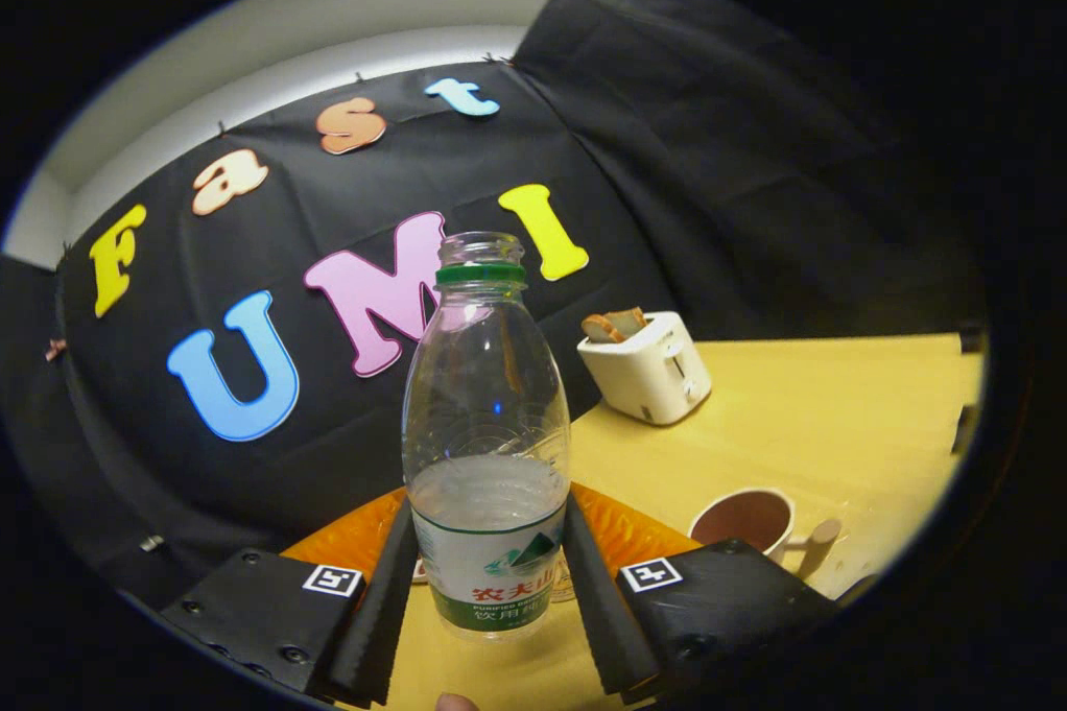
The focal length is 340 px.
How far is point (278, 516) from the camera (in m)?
0.56
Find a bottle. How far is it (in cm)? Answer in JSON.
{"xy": [485, 425], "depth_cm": 9.9}
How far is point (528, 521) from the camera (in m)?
0.10
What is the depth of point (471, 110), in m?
0.83
